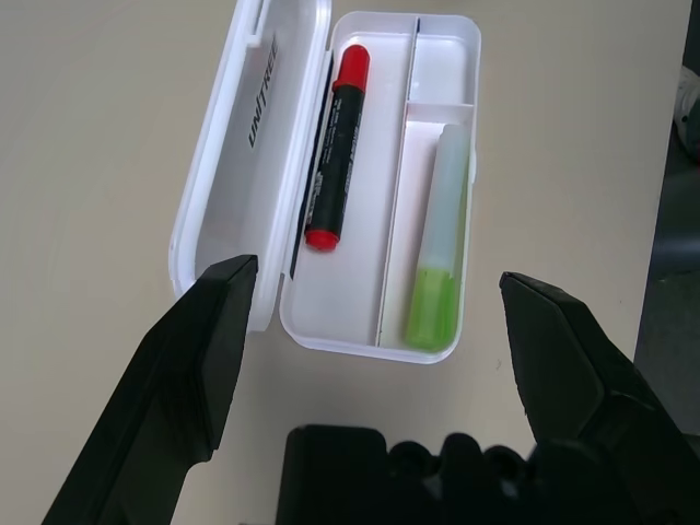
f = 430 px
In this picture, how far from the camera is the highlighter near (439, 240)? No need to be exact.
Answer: 8 in, roughly.
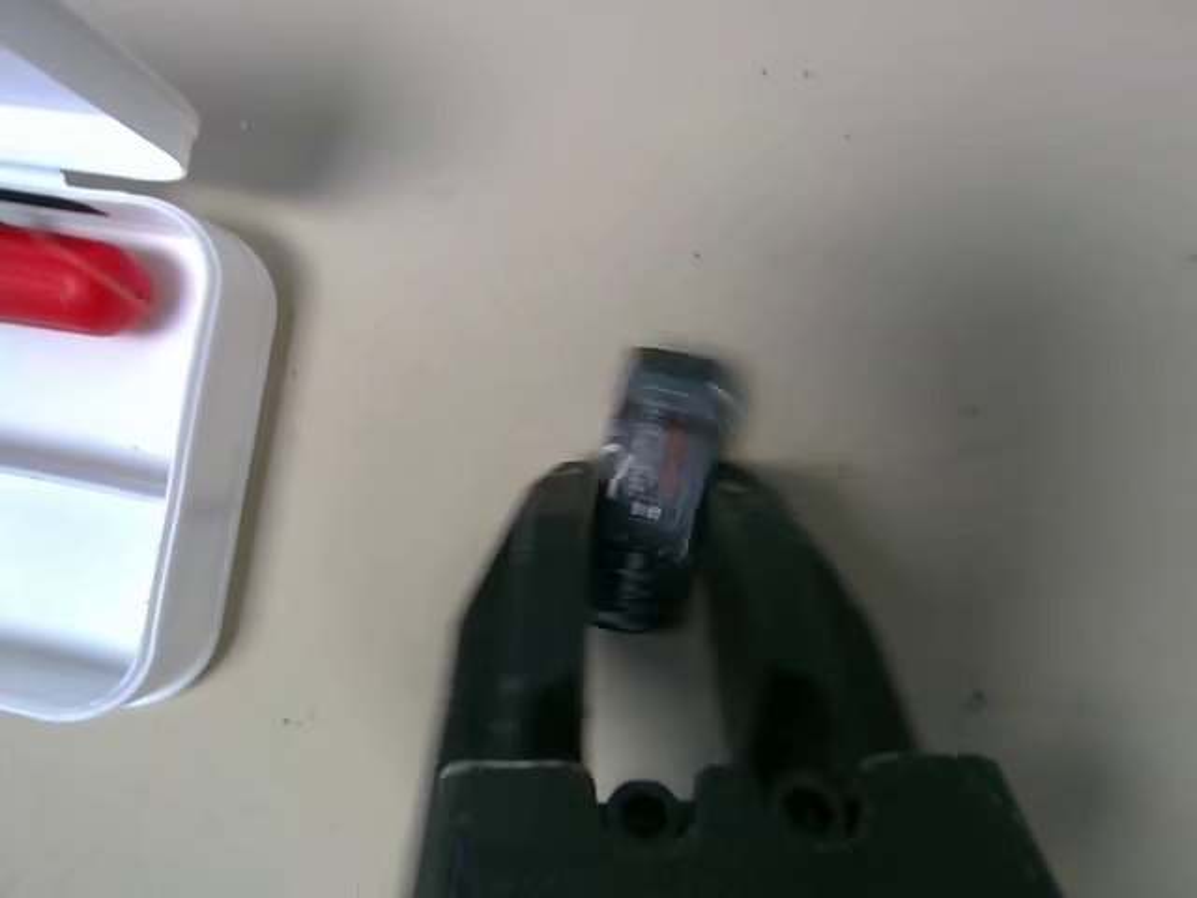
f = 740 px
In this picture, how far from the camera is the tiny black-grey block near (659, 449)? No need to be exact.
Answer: 4 in, roughly.
